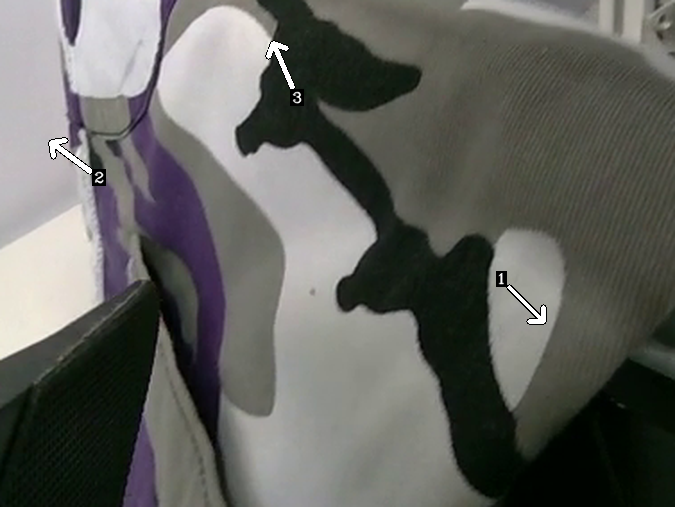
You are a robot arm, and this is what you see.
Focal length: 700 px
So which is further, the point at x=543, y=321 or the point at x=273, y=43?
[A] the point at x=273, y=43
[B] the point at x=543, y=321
[A] the point at x=273, y=43
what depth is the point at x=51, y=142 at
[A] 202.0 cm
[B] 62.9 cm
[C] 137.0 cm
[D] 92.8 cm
[B] 62.9 cm
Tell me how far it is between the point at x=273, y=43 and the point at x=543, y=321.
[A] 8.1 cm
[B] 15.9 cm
[A] 8.1 cm
